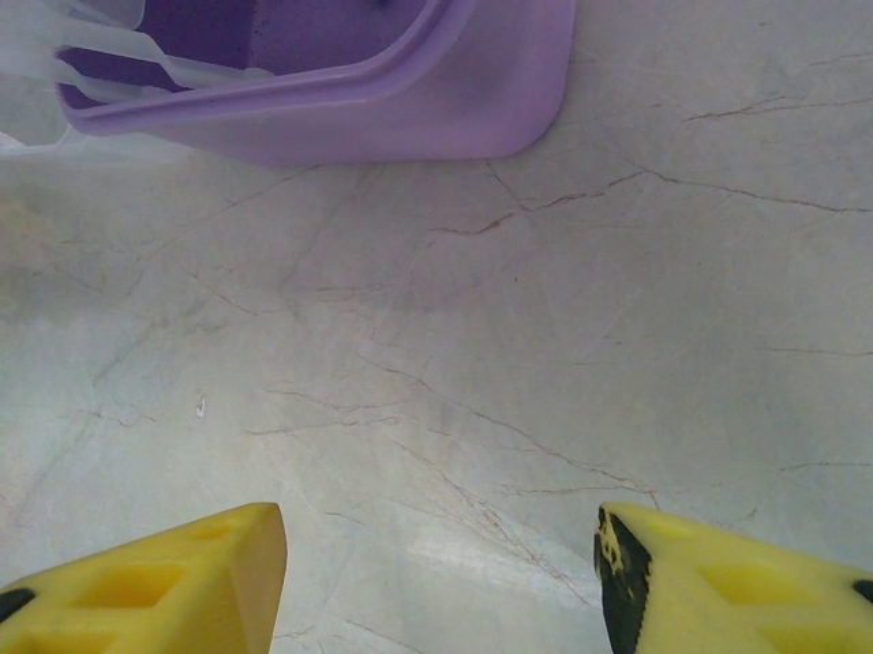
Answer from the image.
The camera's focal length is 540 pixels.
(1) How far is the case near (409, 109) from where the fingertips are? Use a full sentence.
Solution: The gap from the gripper tips to the case near (409, 109) is around 3.4 in.
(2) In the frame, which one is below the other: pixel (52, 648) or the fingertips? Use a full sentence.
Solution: In the frame, pixel (52, 648) is below the fingertips.
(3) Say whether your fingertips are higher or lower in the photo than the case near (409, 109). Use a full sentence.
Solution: In the photo, the fingertips appear lower than the case near (409, 109).
